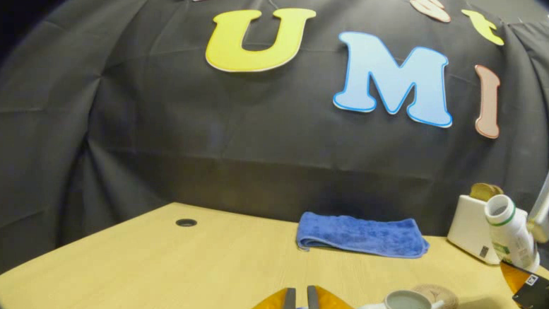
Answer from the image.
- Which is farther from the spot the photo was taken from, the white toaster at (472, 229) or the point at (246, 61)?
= point at (246, 61)
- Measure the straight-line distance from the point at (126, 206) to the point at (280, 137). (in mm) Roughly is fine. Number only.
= 603
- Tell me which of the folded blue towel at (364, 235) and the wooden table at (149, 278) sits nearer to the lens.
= wooden table
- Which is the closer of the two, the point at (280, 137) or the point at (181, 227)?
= point at (181, 227)
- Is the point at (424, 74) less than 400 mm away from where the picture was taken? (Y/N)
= N
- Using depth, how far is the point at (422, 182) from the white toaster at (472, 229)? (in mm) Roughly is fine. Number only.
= 226
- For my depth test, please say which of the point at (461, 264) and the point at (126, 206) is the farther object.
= point at (126, 206)
